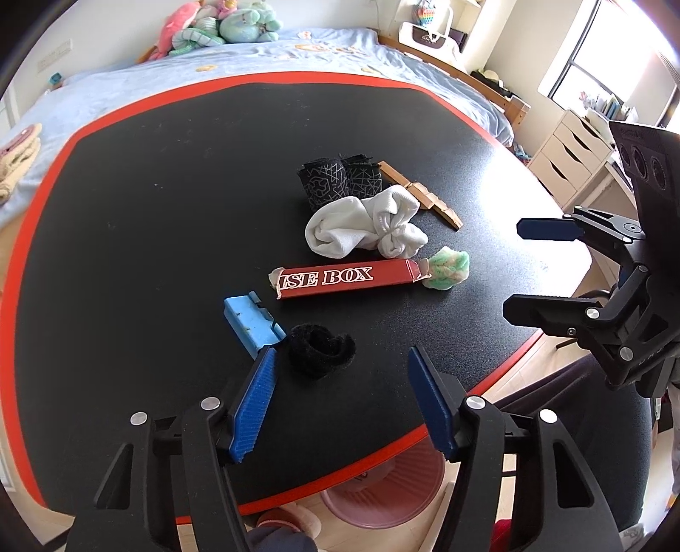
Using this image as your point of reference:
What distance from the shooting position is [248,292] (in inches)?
5.53

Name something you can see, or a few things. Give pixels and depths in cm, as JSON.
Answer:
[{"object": "pink bin", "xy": [383, 493], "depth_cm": 39.9}, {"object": "black table", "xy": [128, 212], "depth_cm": 14.6}, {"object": "red box", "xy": [347, 278], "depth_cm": 13.9}, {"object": "white sock", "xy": [366, 229], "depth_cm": 14.6}, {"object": "black fuzzy tuft", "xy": [321, 348], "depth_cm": 11.9}, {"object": "green-white crumpled ball", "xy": [446, 270], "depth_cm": 15.9}]

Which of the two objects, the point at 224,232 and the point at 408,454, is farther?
the point at 408,454

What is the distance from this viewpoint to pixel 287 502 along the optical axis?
0.300 ft

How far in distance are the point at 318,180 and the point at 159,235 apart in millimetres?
115

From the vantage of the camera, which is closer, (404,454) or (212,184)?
(212,184)

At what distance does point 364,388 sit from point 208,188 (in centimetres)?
17.8

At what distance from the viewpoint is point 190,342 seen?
0.392 ft

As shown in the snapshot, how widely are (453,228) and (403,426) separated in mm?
161

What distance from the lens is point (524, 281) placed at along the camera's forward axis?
0.643ft

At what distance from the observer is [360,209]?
14.1 centimetres

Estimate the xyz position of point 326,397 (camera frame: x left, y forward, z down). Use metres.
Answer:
(0.009, 0.122, 0.055)

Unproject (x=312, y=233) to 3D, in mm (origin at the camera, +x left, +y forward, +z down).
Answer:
(18, 151, -32)

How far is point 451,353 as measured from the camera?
148 millimetres

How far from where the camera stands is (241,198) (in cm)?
17.3

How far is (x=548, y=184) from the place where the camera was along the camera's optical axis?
108.3 cm

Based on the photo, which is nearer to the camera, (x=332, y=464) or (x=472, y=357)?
(x=332, y=464)

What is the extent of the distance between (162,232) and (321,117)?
21.7 cm
